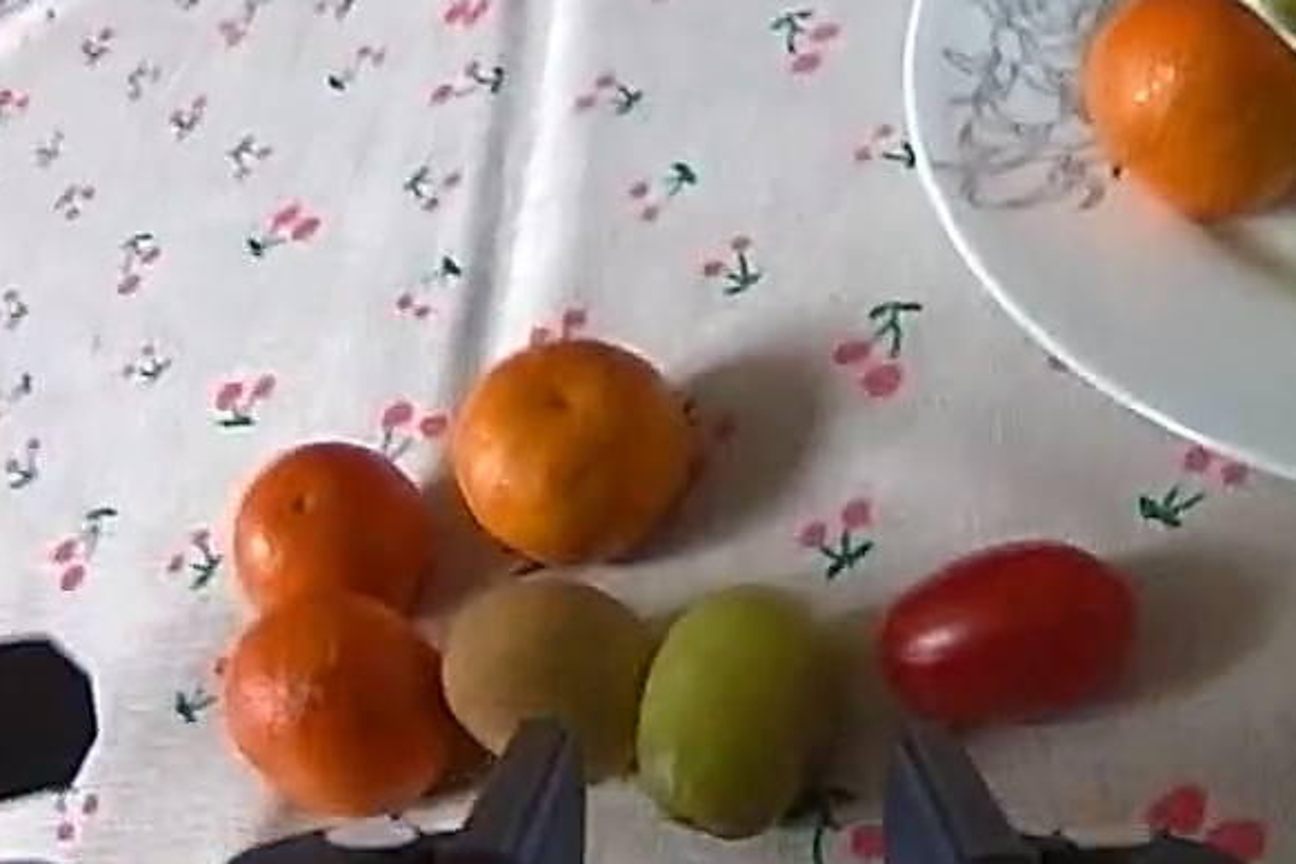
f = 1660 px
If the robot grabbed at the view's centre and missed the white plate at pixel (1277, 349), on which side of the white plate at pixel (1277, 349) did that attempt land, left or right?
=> Left
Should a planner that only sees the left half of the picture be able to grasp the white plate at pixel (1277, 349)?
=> No
